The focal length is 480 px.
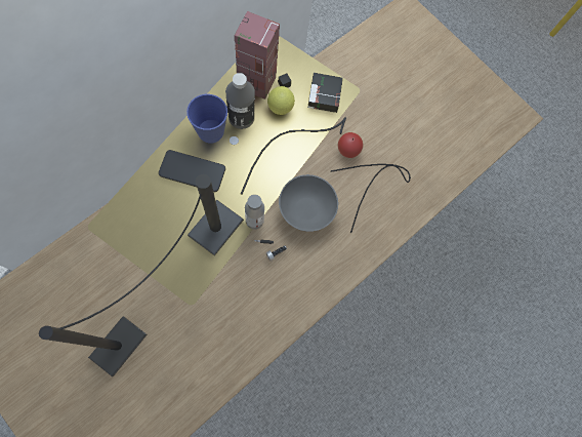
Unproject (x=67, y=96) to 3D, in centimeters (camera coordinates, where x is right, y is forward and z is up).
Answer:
(-58.8, 127.2, 31.9)

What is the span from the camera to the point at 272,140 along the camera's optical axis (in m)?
1.171

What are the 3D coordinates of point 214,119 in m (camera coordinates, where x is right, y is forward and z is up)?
(-0.186, 1.175, 0.241)

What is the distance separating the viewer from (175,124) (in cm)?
176.7

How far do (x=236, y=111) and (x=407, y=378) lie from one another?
118.9cm

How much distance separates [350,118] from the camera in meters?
1.212

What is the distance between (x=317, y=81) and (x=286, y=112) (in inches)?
4.69

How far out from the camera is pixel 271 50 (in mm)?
1061

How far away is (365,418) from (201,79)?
51.75 inches

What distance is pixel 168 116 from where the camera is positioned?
169.0 cm

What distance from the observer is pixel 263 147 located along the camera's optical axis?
1170 mm

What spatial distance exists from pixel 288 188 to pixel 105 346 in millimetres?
506

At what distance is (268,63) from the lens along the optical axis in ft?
3.573

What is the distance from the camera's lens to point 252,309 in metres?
1.052

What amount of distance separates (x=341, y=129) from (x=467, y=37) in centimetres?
139.8

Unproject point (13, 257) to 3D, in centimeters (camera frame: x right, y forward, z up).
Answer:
(-97.9, 170.7, -13.9)

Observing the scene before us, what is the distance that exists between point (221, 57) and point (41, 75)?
0.633m

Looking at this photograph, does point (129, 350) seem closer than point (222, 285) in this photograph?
Yes

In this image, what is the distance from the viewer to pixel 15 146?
4.207 ft

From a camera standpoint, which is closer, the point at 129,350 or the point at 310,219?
the point at 129,350
